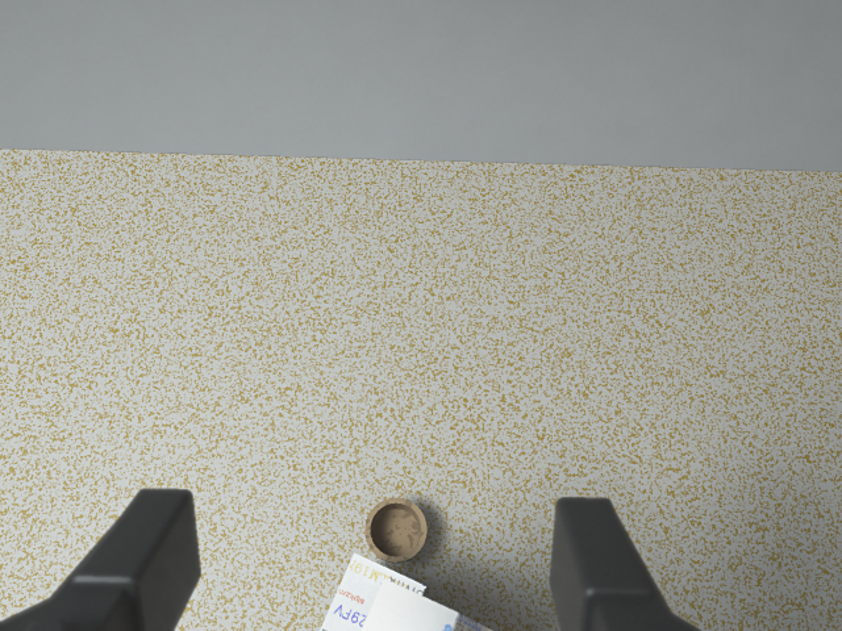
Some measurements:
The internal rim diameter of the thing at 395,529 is 2.7 cm.
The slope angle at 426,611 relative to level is 20 degrees.
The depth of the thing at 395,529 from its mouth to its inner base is 2.0 cm.
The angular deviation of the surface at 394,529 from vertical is 90 degrees.
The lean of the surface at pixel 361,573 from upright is 90 degrees.
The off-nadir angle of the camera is 23 degrees.
